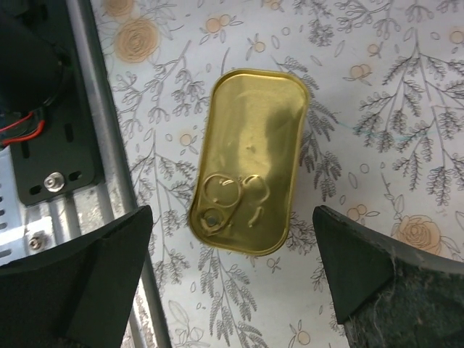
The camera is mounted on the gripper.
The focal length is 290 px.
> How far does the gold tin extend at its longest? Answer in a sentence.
Measured end to end, the gold tin is approximately 10 centimetres.
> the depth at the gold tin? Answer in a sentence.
Looking through the camera, the gold tin is about 15 centimetres away.
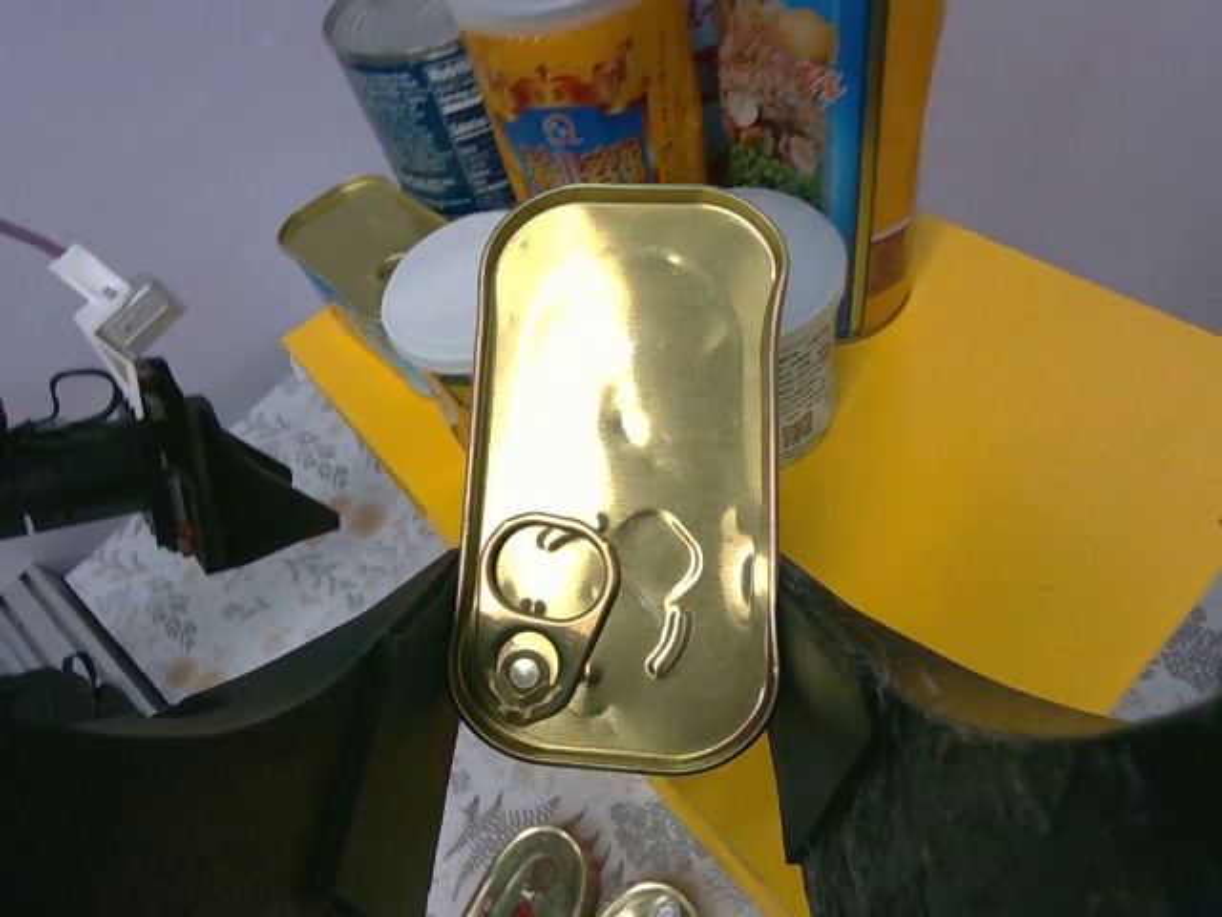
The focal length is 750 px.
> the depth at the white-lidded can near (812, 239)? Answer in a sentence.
Looking through the camera, the white-lidded can near (812, 239) is about 22 centimetres away.
